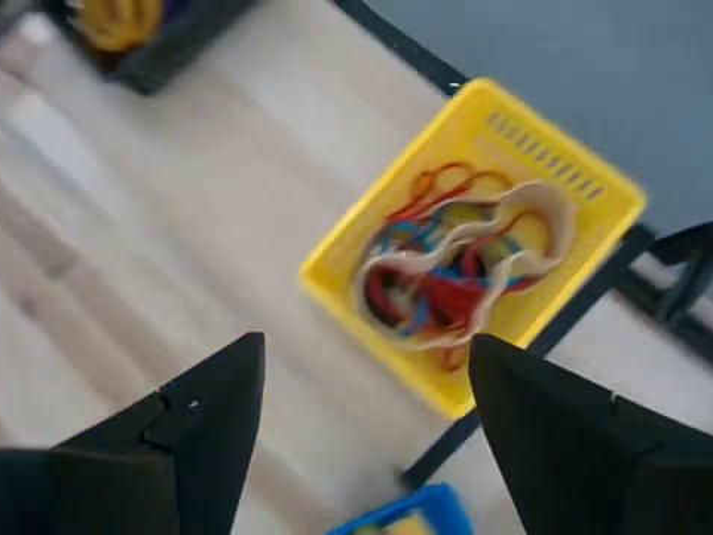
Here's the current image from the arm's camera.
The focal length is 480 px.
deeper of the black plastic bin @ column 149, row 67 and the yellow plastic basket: black plastic bin
